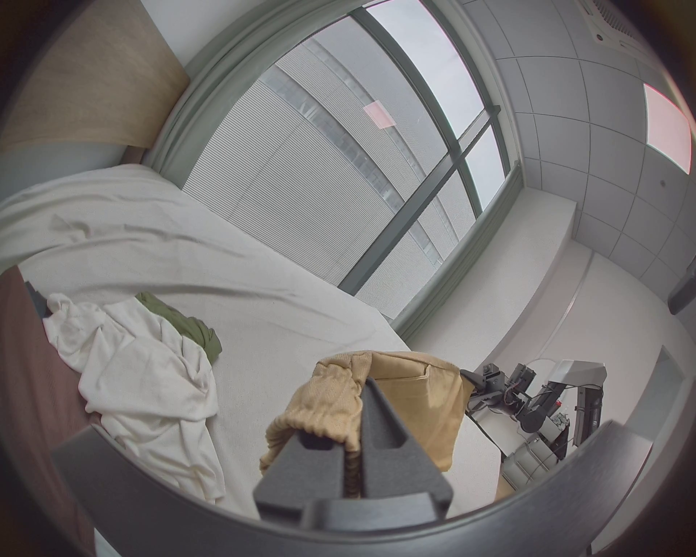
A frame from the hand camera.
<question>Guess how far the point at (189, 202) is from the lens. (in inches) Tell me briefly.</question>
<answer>The distance from the camera to the point at (189, 202) is 26.4 in.</answer>
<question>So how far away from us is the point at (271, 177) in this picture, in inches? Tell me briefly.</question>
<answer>In this image, the depth of the point at (271, 177) is roughly 38.3 in.</answer>
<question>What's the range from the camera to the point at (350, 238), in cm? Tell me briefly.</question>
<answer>The point at (350, 238) has a depth from the camera of 141.4 cm.</answer>
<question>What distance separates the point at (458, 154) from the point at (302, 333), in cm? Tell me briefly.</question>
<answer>The Euclidean distance from the point at (458, 154) to the point at (302, 333) measures 186.6 cm.</answer>
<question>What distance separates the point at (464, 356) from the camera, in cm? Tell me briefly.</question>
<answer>From where the picture was taken, the point at (464, 356) is about 163.9 cm away.</answer>
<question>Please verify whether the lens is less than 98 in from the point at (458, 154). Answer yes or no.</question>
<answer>yes</answer>
